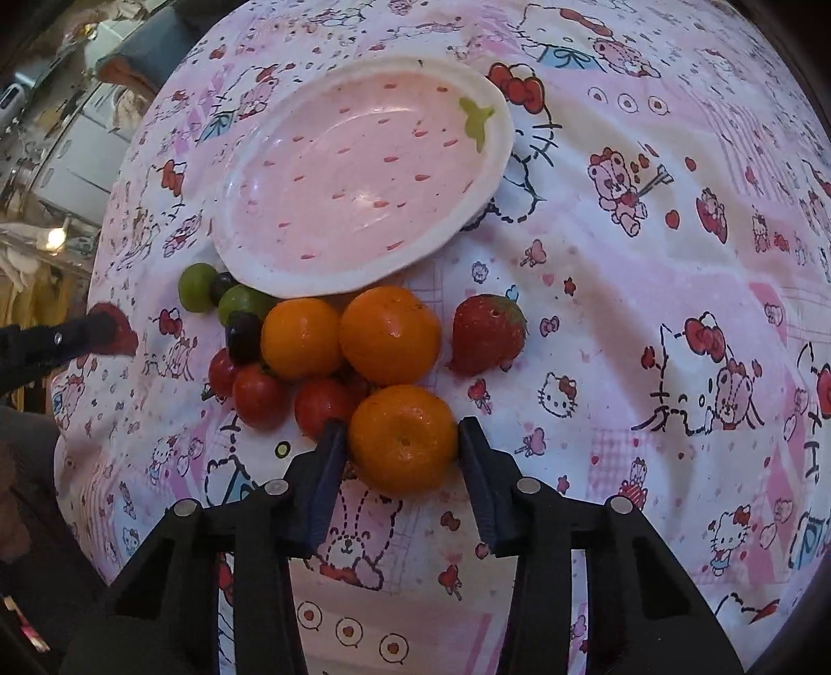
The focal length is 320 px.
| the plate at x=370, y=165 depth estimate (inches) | 7.1 |
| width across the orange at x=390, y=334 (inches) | 1.7 |
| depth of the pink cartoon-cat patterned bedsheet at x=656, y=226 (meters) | 0.114 |
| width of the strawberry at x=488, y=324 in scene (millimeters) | 28 |
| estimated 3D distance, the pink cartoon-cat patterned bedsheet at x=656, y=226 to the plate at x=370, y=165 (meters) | 0.171 |
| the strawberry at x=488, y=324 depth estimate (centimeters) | 11.7 |
